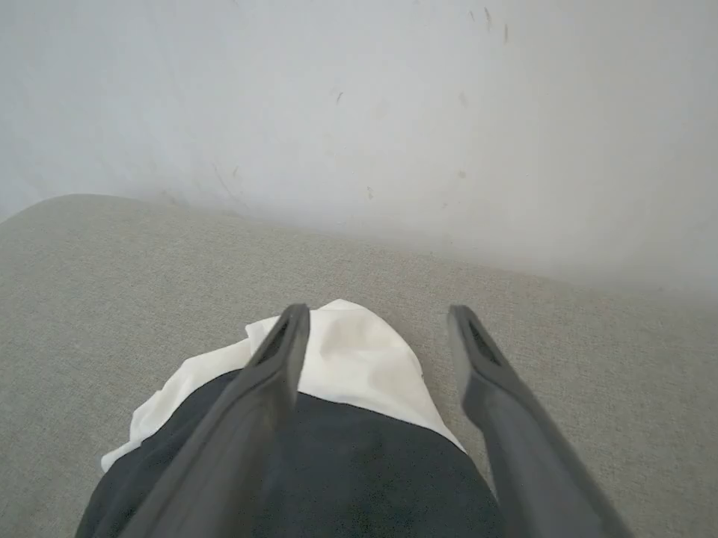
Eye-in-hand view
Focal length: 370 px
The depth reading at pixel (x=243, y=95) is 48.4 centimetres.
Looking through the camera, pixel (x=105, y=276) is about 40.5 centimetres away.
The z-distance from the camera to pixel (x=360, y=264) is 39.8 centimetres.
